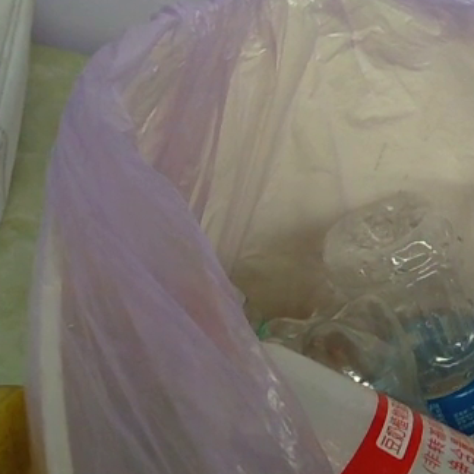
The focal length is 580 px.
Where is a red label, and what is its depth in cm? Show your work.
Position in the image: (378, 470)
Opposite edges: (358, 447), (409, 471)
Size in the image = sqrt((409 - 358)^2 + (471 - 447)^2) = 56 px
Physical size ≈ 1.5 cm
Depth = focal length * physical size / size in the image = 580 * 1.5 / 56 = 15.5 cm
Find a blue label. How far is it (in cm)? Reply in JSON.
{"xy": [458, 408], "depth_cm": 25.0}
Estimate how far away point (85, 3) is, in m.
0.56
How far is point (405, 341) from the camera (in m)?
0.27
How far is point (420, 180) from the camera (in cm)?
25.6
